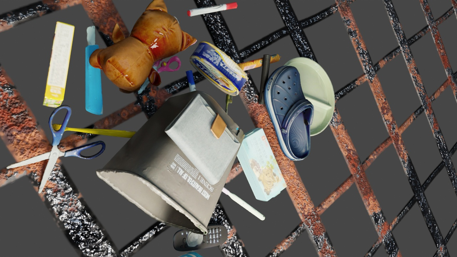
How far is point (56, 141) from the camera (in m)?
0.604
